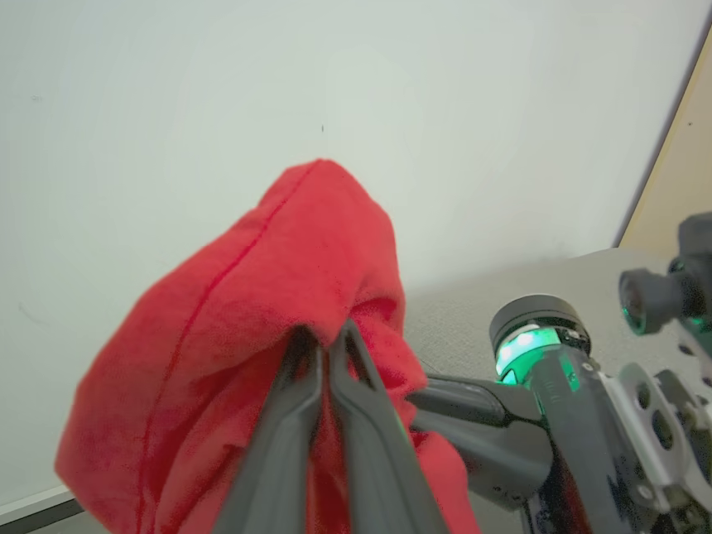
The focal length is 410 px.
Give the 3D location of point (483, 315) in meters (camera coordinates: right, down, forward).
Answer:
(0.210, 0.081, 0.686)

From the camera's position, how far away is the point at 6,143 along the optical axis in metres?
0.38

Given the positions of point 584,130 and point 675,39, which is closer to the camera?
point 584,130

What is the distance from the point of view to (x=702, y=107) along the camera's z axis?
4.655ft

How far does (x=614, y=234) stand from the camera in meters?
1.63

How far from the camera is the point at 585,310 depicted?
0.73m

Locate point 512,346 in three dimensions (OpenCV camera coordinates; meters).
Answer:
(0.075, 0.039, 0.199)

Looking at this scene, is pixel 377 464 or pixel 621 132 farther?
pixel 621 132

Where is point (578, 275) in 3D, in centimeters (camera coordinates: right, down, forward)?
(46.5, 1.9, 89.0)

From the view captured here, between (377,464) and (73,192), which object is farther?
(73,192)

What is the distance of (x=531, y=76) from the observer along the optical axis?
902 millimetres

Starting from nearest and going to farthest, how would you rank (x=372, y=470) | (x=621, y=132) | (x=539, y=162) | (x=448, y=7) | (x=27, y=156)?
(x=372, y=470) → (x=27, y=156) → (x=448, y=7) → (x=539, y=162) → (x=621, y=132)

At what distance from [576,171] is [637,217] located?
1.866 feet

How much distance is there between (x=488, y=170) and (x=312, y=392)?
938 millimetres

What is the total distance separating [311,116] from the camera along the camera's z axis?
1.980 feet

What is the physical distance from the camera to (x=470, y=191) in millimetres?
921

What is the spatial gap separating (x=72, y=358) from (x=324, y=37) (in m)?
0.55

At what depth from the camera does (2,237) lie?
15.64 inches

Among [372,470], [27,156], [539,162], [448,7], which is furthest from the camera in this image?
[539,162]

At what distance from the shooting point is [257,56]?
52.1 cm

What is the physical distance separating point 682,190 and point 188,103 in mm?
1668

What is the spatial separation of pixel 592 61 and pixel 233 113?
0.93 meters

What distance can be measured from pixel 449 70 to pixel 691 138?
1200 mm
